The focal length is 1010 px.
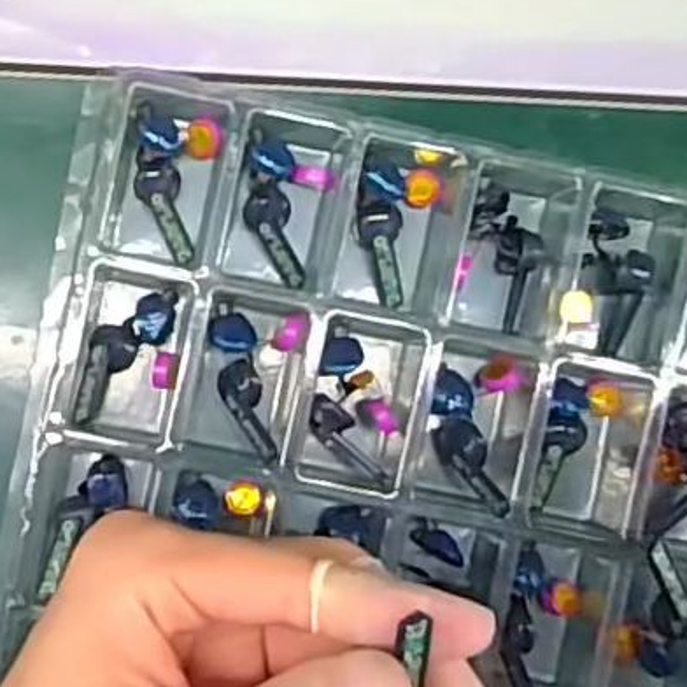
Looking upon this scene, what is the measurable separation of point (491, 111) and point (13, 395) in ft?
0.609

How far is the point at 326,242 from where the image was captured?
333mm

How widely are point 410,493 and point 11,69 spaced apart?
0.193m

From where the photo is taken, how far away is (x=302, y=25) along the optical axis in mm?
345

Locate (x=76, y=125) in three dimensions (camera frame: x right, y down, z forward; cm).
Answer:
(-8.8, -7.2, 32.7)

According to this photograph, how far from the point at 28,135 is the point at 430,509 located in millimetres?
181

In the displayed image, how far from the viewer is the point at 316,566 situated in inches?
8.99

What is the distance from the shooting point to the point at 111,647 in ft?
0.726

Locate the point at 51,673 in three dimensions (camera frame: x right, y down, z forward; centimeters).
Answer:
(-6.6, 7.5, 22.0)

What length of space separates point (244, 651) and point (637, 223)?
7.90 inches

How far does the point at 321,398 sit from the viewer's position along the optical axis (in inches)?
13.16

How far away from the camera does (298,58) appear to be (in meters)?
0.350

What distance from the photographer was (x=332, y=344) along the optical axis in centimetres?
33.7

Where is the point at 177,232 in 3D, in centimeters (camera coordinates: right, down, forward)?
(-5.4, -3.6, 32.7)

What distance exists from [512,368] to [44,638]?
18.2 cm

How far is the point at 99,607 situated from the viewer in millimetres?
224

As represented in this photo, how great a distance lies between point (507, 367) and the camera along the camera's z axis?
0.343 m
